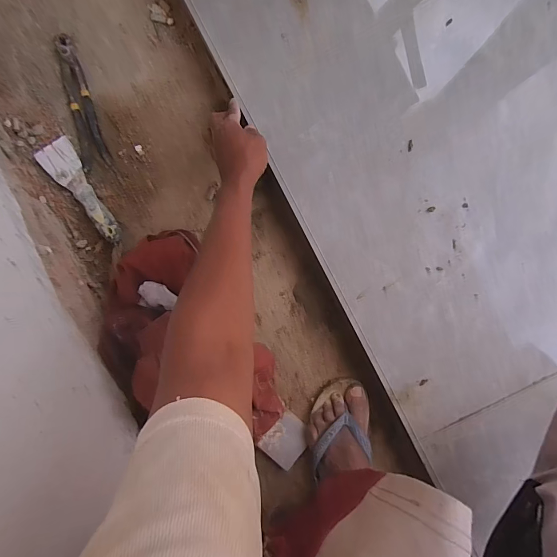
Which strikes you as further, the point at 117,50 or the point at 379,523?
the point at 117,50

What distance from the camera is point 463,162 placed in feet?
1.762

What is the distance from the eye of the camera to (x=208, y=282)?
0.341 metres

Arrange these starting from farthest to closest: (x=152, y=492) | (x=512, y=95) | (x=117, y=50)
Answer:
(x=117, y=50) → (x=512, y=95) → (x=152, y=492)

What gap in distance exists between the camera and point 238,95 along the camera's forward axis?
54.1cm

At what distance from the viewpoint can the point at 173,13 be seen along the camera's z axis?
578 mm

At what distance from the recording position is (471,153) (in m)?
0.535

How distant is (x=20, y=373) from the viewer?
1.272 ft

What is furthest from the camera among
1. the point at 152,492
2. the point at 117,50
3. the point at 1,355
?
the point at 117,50

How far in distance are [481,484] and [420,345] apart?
23.9 centimetres

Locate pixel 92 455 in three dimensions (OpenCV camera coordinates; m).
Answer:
(-0.229, 0.219, 0.437)

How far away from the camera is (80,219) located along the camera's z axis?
600 mm

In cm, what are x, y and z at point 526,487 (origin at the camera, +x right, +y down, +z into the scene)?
(29.8, 25.1, 42.6)

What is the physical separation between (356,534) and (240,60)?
1.926 ft

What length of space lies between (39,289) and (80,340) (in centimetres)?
8.7

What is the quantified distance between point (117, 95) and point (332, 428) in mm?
651

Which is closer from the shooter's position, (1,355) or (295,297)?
(1,355)

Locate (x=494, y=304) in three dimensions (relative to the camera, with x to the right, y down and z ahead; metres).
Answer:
(0.332, 0.040, 0.546)

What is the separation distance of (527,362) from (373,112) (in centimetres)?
45.2

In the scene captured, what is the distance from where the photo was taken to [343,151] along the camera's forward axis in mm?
546

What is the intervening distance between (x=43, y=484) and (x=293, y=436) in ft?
1.185

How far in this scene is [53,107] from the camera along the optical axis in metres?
0.589

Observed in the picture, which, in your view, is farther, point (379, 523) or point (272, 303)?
point (272, 303)
